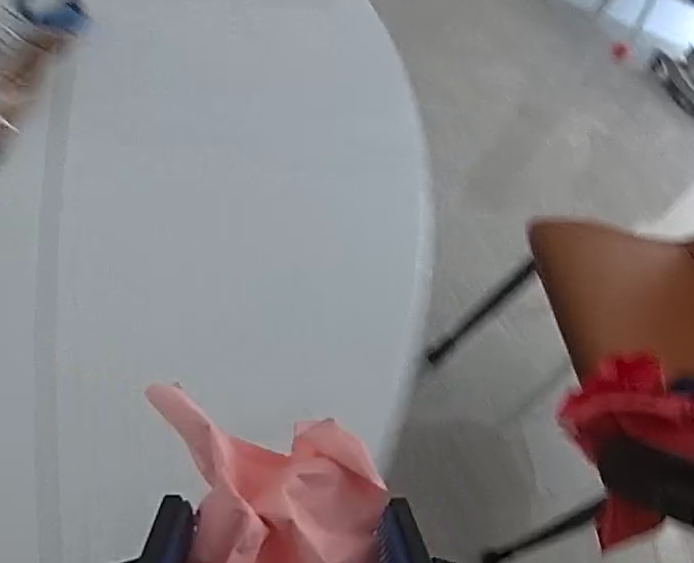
### Give the depth of the spot at pixel (x=267, y=531) relative to the camera.
Options: 296 mm | 62 mm | 176 mm | 104 mm
104 mm

### Between the spot at pixel (x=440, y=448) and the spot at pixel (x=382, y=427), which is at greater depth?
Options: the spot at pixel (x=440, y=448) | the spot at pixel (x=382, y=427)
the spot at pixel (x=440, y=448)

### Estimate the distance from the camera to the spot at pixel (x=47, y=285).
Options: 147 mm | 276 mm
276 mm

### So which is further, the spot at pixel (x=30, y=467) or the spot at pixel (x=586, y=9)?
Options: the spot at pixel (x=30, y=467) | the spot at pixel (x=586, y=9)
the spot at pixel (x=586, y=9)

### If I'm looking through this camera, how far away is the spot at pixel (x=646, y=380)?
Options: 196 mm | 133 mm
196 mm

